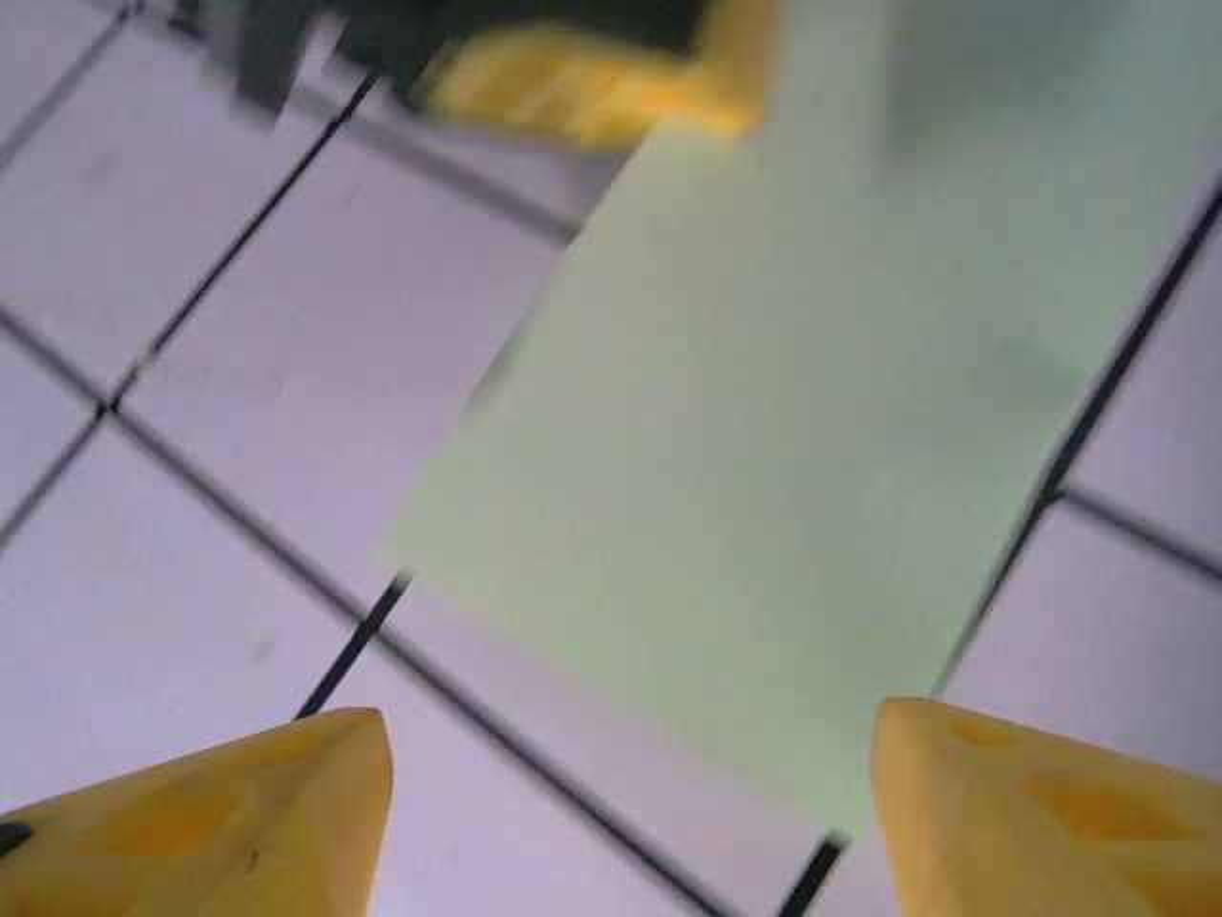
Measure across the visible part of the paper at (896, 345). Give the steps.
True size ≈ 10.8 cm
Edges: (609, 191), (1063, 436)
Apparent size = √((1063 − 609)² + (436 − 191)²) = 516 px
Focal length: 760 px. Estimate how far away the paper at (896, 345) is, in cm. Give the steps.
Distance from the camera = focal length × true size ÷ apparent size = 760 × 10.8 ÷ 516 = 15.9 cm
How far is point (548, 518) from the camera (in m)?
0.161
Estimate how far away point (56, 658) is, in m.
0.178
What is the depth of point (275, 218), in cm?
20.4
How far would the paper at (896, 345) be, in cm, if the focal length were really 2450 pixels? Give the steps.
Distance from the camera = focal length × true size ÷ apparent size = 2450 × 10.8 ÷ 516 = 51.3 cm
